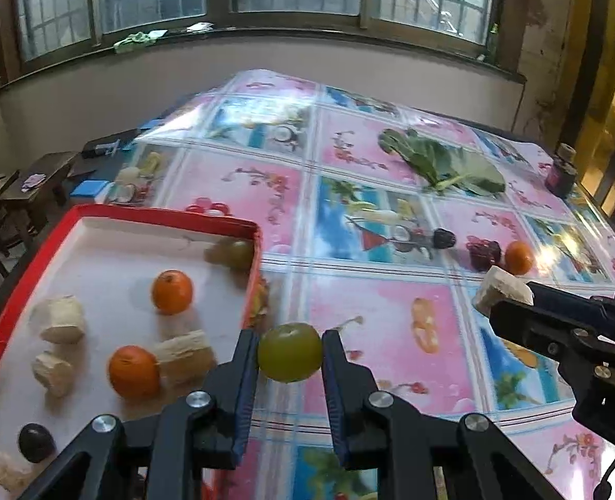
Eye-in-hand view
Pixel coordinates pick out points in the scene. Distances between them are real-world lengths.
The distance from the point at (528, 275) to the point at (497, 71) is 1277 mm.
Comparing how far the point at (178, 2) and the point at (379, 115) are from the camera, the farther is the point at (178, 2).
From the viewpoint of this photo, the point at (497, 71) is 1071 mm away.
The direct distance between the point at (388, 15) and the point at (470, 77) works out to 463 mm.
